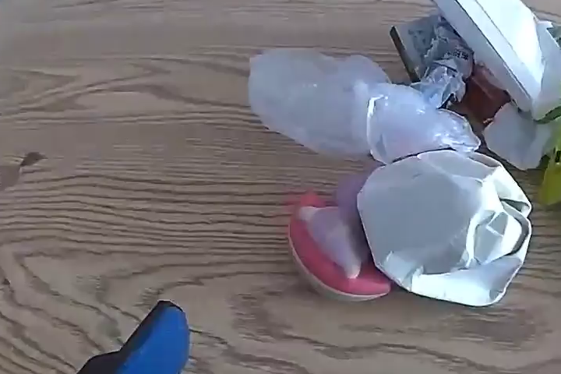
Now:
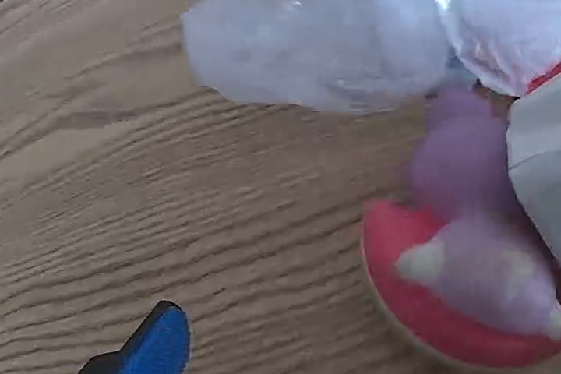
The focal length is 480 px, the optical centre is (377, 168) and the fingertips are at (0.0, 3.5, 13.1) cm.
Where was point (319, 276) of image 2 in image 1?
[272, 222]
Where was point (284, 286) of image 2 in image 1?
[251, 221]
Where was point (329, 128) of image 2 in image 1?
[310, 154]
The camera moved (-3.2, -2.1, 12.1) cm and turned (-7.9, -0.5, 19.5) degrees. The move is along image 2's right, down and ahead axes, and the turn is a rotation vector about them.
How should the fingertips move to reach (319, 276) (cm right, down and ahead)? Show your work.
Match in image 1: (272, 222)
Lens distortion: small
With the camera's turn undone = (272, 222) rotated by (7.9, 0.5, -19.5) degrees = (290, 188)
Disparity in y = 188 - 276 = -88 px
Pixels from centre = 188 - 168 = 20 px
Depth = (focal length * move down - pixels from centre * move ahead) / disparity = (480 * (-2.1) - 20 * 12.1) / (-88) = (-1008 - 242) / (-88) = -1250 / (-88) = 14.2 cm
Right of the camera = (x - centre x) * depth / focal length = (319 - 377) * 14.2 / 480 = -1.7 cm
Down from the camera = (y - centre y) * depth / focal length = (276 - 168) * 14.2 / 480 = 3.2 cm
From the fingertips = (right, down, depth) - fingertips = (-1.7, 3.2, 14.2) - (0.0, 3.5, 13.1) = (-1.7, -0.3, 1.1) cm
Between the fingers? maybe
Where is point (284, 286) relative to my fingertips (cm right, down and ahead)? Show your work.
Match in image 1: (251, 221)
Lens distortion: small
With the camera's turn undone = (251, 221) rotated by (7.9, 0.5, -19.5) degrees = (270, 194)
Disparity in y = 194 - 286 = -92 px
Pixels from centre = 194 - 168 = 26 px
Depth = (focal length * move down - pixels from centre * move ahead) / disparity = (480 * (-2.1) - 26 * 12.1) / (-92) = (-1008 - 314.6) / (-92) = -1322.6 / (-92) = 14.4 cm
Right of the camera ~ -2.9 cm
Down from the camera ~ 3.7 cm
From the fingertips = (right, down, depth) - fingertips = (-2.9, 3.7, 14.4) - (0.0, 3.5, 13.1) = (-2.9, 0.2, 1.3) cm
Between the fingers? maybe
